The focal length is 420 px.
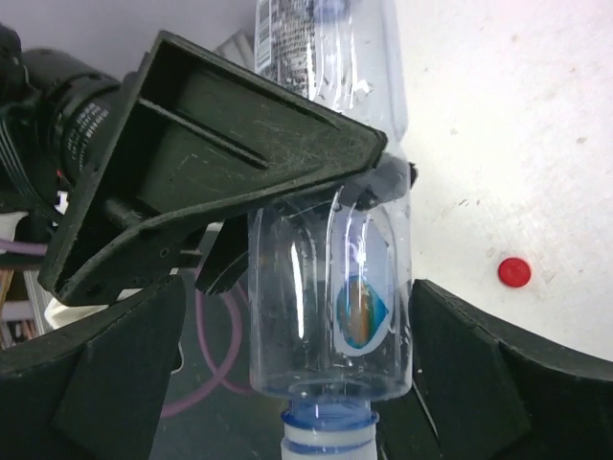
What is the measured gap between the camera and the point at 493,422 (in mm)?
82

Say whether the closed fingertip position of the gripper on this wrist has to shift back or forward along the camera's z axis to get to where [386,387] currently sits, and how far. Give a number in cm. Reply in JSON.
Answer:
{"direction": "back", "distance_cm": 2.0}

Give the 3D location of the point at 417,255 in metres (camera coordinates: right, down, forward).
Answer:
(0.128, 0.029, 0.483)

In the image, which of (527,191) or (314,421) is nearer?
(314,421)

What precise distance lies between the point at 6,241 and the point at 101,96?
25.2 centimetres

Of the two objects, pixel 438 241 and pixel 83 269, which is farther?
pixel 438 241

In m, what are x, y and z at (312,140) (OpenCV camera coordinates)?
(0.002, -0.027, 0.127)

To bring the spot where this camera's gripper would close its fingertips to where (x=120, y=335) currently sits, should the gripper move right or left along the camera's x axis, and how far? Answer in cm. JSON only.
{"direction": "left", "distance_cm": 3.9}

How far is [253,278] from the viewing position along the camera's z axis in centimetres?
14.8

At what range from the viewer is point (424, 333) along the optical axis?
12.8cm

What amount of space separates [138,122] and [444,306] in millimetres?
112

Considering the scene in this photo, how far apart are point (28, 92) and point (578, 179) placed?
47.0cm

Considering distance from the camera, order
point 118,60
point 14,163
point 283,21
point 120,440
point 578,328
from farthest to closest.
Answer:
point 118,60, point 578,328, point 14,163, point 283,21, point 120,440

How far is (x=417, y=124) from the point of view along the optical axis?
1.635 feet

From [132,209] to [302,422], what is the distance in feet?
0.30

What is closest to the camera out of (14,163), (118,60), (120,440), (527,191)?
(120,440)

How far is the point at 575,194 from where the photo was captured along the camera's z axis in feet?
1.39

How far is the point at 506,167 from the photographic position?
452mm

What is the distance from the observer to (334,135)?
124mm

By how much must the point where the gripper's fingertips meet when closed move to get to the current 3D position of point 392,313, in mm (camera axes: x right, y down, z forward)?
(31, 8, -18)

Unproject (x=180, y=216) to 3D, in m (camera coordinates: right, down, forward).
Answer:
(-0.041, -0.005, 0.136)

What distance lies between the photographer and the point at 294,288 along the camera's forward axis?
0.441ft

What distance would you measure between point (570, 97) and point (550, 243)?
156 mm

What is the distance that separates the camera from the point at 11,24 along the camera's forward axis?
1.496ft

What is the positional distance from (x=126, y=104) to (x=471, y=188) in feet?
1.35

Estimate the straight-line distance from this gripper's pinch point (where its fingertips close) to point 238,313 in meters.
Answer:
0.39

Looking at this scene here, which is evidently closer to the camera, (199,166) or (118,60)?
(199,166)
